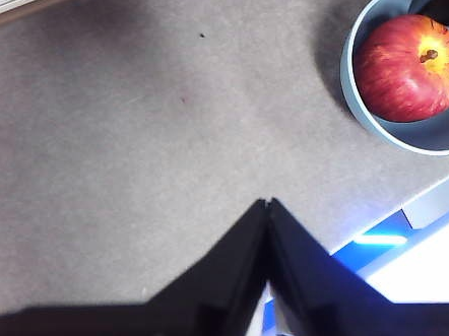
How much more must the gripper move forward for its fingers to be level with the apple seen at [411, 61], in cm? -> The apple seen at [411, 61]: 17.9 cm.
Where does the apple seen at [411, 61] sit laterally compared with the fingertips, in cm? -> My estimate is 9.4 cm to the right.
